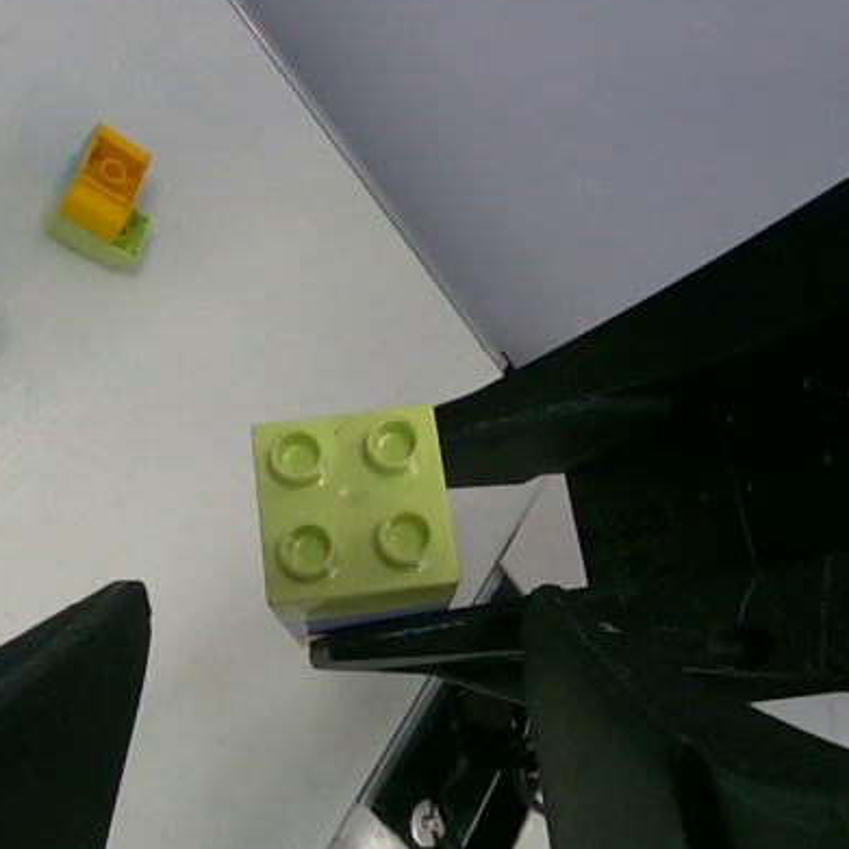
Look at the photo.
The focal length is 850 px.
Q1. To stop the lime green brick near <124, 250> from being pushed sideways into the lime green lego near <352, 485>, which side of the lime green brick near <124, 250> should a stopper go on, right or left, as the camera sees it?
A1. right

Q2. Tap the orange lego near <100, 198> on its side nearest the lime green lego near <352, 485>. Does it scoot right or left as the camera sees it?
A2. left

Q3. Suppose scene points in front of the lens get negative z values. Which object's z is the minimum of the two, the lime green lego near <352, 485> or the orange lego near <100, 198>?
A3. the orange lego

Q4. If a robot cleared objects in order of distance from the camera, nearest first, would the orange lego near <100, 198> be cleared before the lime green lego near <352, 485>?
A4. no

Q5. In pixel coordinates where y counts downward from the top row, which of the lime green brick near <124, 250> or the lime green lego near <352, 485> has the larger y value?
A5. the lime green lego

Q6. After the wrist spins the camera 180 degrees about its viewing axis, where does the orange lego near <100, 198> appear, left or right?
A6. right

